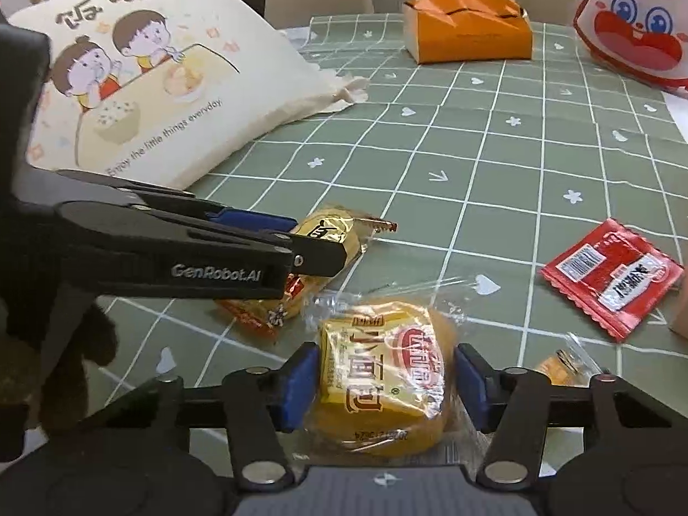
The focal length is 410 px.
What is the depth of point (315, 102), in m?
0.383
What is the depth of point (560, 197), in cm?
26.0
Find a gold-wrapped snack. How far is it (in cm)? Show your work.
Position in the image: (387, 353)
Edges: (320, 368), (450, 384)
Size in pixels = sqrt((450 - 320)^2 + (384 - 368)^2) = 131 px
True size ≈ 3.9 cm
Depth = focal length * true size / size in pixels = 410 * 3.9 / 131 = 12.2 cm
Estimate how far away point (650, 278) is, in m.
0.193
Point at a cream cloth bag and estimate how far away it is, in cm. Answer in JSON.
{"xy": [167, 74], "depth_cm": 28.5}
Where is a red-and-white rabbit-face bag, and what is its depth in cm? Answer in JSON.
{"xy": [651, 10], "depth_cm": 34.0}
